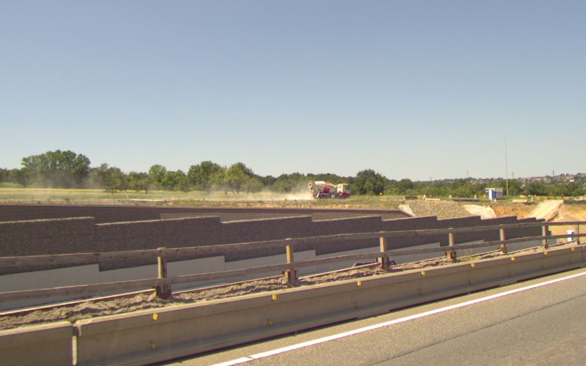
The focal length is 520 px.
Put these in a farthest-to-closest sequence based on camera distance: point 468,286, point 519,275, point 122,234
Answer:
1. point 122,234
2. point 519,275
3. point 468,286

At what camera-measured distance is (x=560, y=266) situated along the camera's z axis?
1133cm

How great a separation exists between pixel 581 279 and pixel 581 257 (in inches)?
107

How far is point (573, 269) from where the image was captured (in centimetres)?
1174

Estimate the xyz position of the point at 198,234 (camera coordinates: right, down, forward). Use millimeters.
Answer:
(-7308, 3775, 39517)

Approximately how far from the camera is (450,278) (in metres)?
8.54

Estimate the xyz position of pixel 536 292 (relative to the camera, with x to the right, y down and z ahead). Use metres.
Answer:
(3.93, 1.72, 8.49)

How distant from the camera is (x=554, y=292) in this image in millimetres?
8477

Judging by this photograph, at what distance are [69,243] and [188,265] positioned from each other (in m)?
8.74

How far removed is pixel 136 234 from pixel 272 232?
12.4 m

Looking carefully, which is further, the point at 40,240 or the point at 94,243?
the point at 94,243

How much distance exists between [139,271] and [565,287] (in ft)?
103

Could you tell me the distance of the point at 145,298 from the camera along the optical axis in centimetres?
3533

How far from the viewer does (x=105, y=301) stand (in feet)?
112

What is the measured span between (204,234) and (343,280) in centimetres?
2792

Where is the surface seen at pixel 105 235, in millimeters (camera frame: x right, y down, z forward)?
(-12718, 3429, 34744)

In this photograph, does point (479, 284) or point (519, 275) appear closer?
point (479, 284)

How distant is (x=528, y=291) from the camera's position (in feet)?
28.6

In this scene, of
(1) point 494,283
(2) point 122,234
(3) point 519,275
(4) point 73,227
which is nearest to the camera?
(1) point 494,283

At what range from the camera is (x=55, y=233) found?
107ft

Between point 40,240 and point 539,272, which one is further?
point 40,240

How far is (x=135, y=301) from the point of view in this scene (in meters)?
31.0

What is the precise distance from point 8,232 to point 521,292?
100 ft
